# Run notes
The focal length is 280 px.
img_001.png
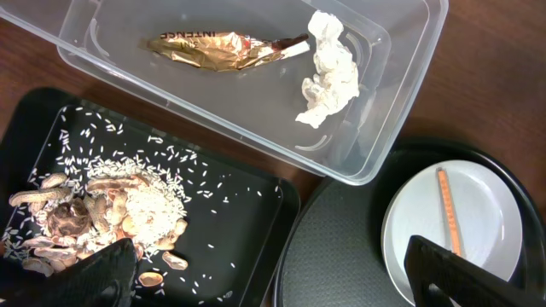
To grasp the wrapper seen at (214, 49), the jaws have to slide left.
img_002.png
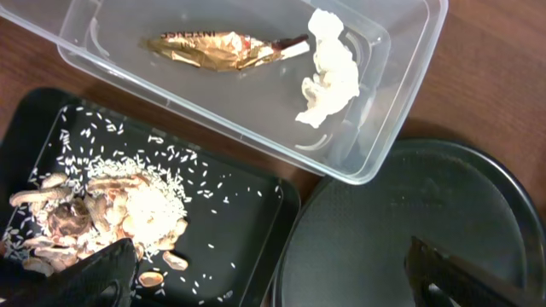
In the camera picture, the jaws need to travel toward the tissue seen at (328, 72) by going up.
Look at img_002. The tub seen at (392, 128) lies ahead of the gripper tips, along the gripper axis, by 5.6 inches.
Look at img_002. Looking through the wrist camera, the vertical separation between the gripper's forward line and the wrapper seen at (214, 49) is 1.7 inches up.
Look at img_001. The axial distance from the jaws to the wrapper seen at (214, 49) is 8.8 inches.
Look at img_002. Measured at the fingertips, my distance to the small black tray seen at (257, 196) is 8.6 inches.
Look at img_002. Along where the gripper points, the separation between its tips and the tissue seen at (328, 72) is 8.3 inches.
